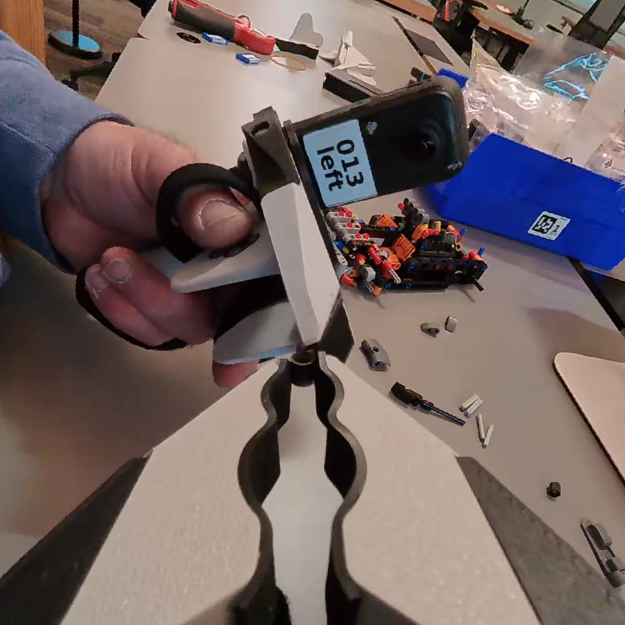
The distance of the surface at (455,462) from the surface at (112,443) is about 20.6 centimeters.
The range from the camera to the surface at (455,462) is 9.1 centimeters.
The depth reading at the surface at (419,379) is 37.6 centimeters.
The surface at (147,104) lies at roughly 58.3 centimeters from the camera.
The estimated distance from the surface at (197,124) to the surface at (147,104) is 5.5 centimeters.
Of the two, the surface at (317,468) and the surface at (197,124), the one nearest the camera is the surface at (317,468).
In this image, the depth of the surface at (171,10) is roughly 83.1 centimeters.
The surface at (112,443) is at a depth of 24.6 centimeters.
